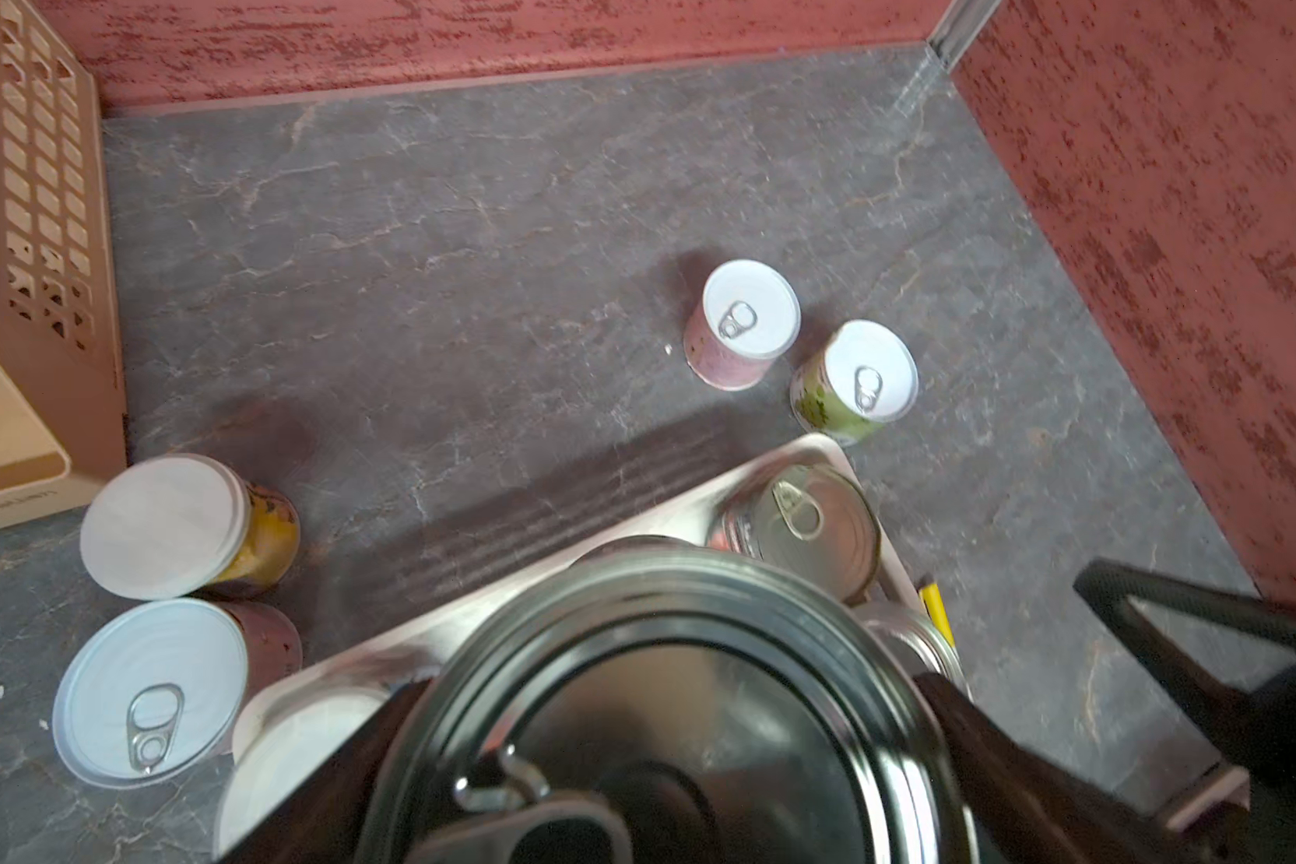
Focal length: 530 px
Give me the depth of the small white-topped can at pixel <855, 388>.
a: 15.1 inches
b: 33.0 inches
a: 15.1 inches
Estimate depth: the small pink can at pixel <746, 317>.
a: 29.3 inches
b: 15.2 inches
b: 15.2 inches
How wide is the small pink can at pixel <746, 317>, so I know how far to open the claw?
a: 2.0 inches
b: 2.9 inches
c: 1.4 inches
b: 2.9 inches
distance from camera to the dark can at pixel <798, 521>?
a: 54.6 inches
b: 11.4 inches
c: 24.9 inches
b: 11.4 inches
